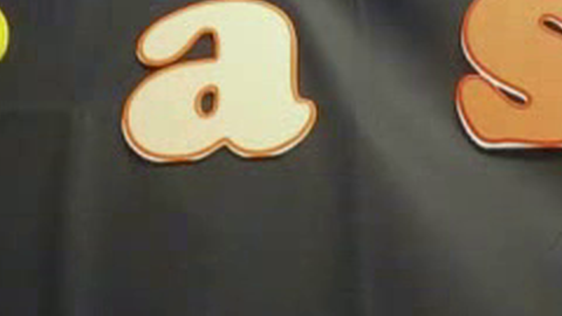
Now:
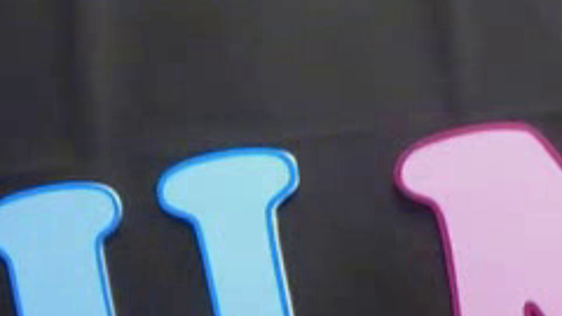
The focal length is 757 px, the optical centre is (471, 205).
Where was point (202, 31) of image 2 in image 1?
[161, 314]
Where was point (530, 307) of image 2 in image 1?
out of view
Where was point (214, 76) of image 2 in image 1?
out of view
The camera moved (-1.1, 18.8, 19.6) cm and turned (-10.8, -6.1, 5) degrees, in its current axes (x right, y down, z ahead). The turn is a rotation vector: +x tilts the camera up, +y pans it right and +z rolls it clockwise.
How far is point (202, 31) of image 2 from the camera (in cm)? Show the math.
Match in image 1: (161, 314)
Lens distortion: too large to triangulate
Depth: about 61.9 cm
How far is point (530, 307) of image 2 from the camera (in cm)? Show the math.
Match in image 1: out of view, so can't triangulate
Depth: about 60.9 cm
